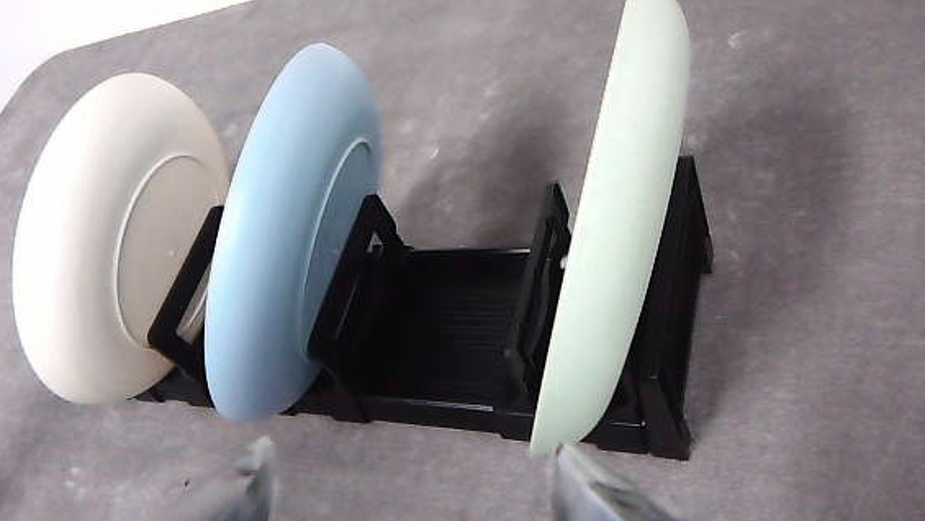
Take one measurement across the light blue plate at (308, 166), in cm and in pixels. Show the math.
Real size ≈ 18.3 cm
Opposite edges: (229, 419), (345, 57)
Size in pixels = √((345 - 229)² + (419 - 57)²) = 380 px
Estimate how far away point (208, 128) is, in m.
0.482
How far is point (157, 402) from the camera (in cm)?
52.7
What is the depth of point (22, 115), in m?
0.919
